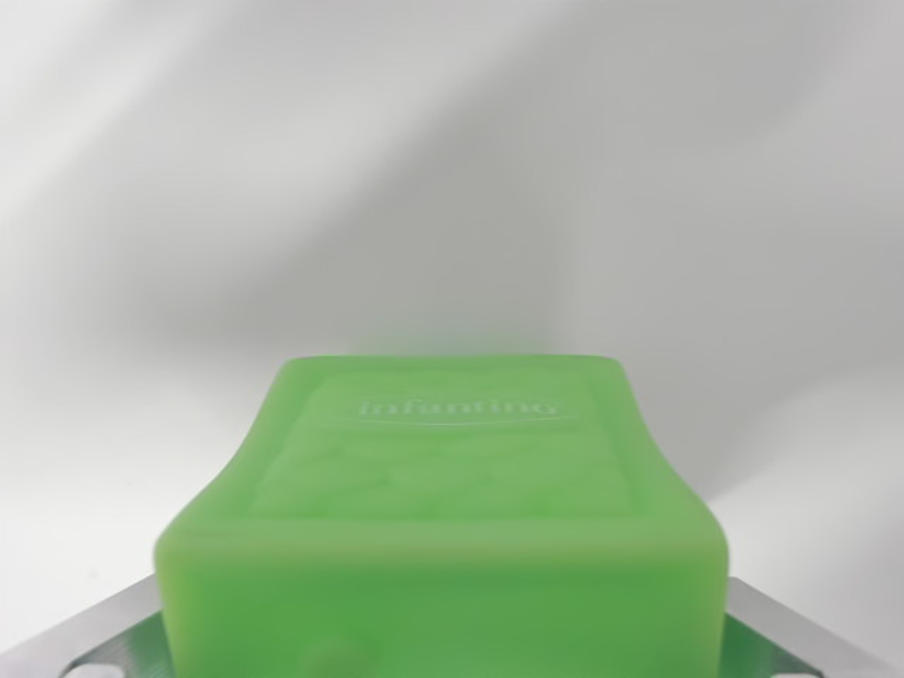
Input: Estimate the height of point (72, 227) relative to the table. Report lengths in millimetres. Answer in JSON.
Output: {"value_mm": 0}
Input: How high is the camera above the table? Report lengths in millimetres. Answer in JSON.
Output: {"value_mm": 122}
